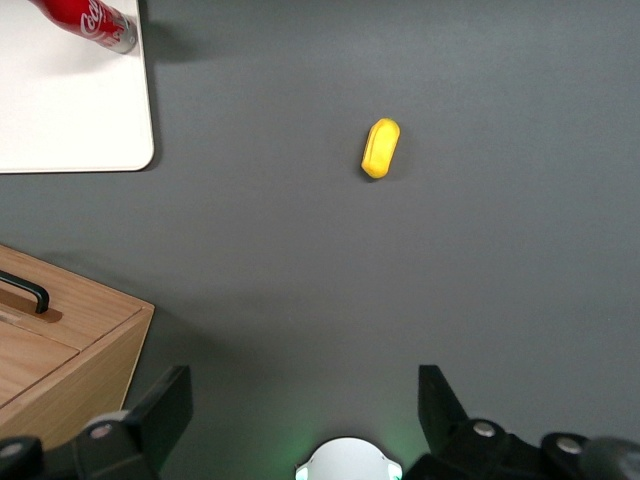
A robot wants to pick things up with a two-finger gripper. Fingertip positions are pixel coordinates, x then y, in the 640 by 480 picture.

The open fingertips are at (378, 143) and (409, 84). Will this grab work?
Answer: No

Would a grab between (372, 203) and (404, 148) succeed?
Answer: No

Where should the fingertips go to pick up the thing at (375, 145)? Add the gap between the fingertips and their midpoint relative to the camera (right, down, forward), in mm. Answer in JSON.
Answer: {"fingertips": [[359, 143], [397, 154]], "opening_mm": 58, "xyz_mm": [77, -131, 551]}

